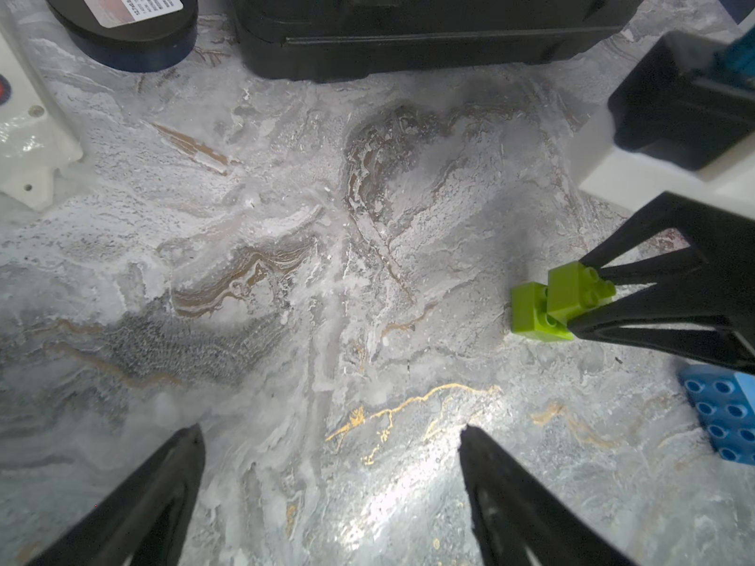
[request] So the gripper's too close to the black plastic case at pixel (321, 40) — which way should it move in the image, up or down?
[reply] down
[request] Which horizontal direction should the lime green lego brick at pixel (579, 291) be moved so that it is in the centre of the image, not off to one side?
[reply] left
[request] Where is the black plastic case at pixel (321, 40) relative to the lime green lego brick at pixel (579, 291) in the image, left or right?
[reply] left
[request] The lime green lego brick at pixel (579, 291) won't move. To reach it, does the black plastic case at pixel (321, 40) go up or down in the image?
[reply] down
